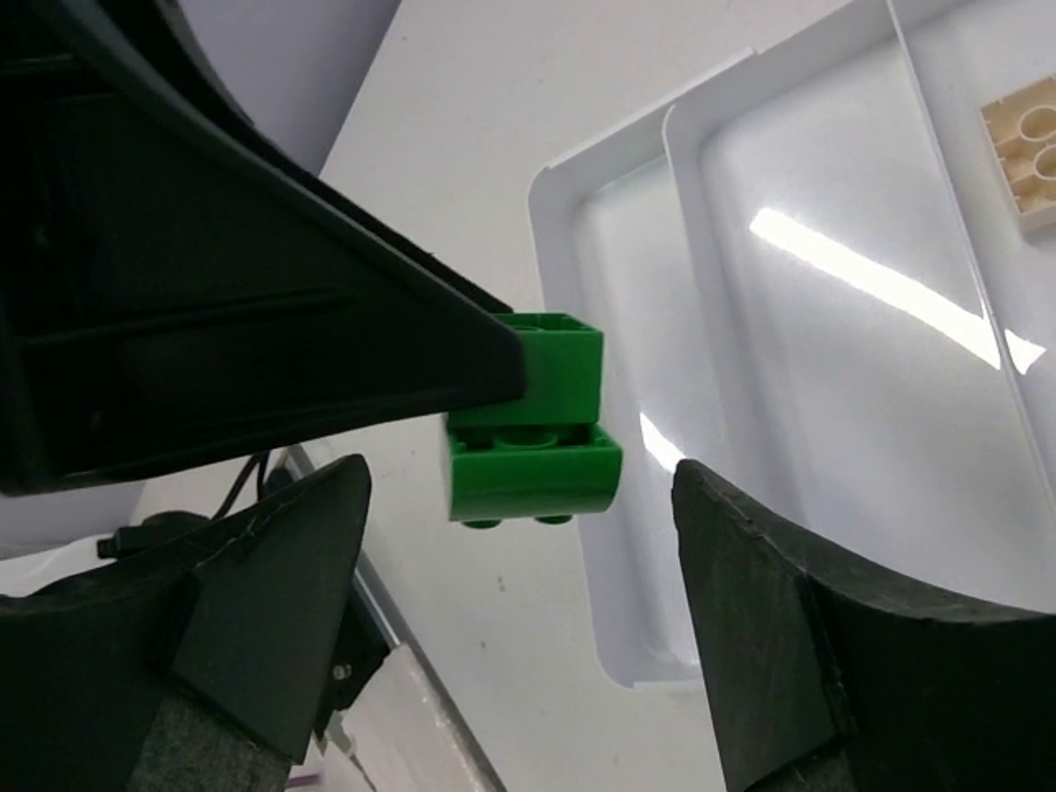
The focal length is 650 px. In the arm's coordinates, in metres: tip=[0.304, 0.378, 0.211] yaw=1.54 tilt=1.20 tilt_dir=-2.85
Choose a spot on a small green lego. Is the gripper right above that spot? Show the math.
Small green lego: pixel (537, 457)
Going straight down, the gripper lands at: (795, 501)
Gap right in the image ≈ 0.021 m, ignoring height (the point only appears left of the landing spot because of the viewpoint)
Gap up in the image ≈ 0.000 m
Image right, in the arm's axes = (cos(yaw), sin(yaw)) = (cos(1.54), sin(1.54)) = (0.031, 1.000)
Image up, in the arm's axes = (-sin(yaw), cos(yaw)) = (-1.000, 0.031)
Move = gap right × image right + gap up × image up = 0.021 × (0.031, 1.000) + 0.000 × (-1.000, 0.031) = (0.001, 0.021) m
Target = tip + move = (0.304, 0.378) + (0.001, 0.021) = (0.305, 0.399) m
Distance to move = √(0.001² + 0.021²) = 0.021 m
Lined up (within 0.02 m)? 0.021 ≥ 0.02, so no
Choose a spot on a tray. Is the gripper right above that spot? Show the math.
Tray: pixel (809, 342)
Going straight down, the gripper lands at: (795, 501)
Gap right in the image ≈ 0.013 m
Gap up in the image ≈ 0.070 m
Image right, in the arm's axes = (cos(yaw), sin(yaw)) = (cos(1.54), sin(1.54)) = (0.031, 1.000)
Image up, in the arm's axes = (-sin(yaw), cos(yaw)) = (-1.000, 0.031)
Move = gap right × image right + gap up × image up = 0.013 × (0.031, 1.000) + 0.070 × (-1.000, 0.031) = (-0.070, 0.015) m
Target = tip + move = (0.304, 0.378) + (-0.070, 0.015) = (0.234, 0.393) m
Distance to move = √((-0.070)² + 0.015²) = 0.072 m
Lined up (within 0.02 m)? 0.072 ≥ 0.02, so no
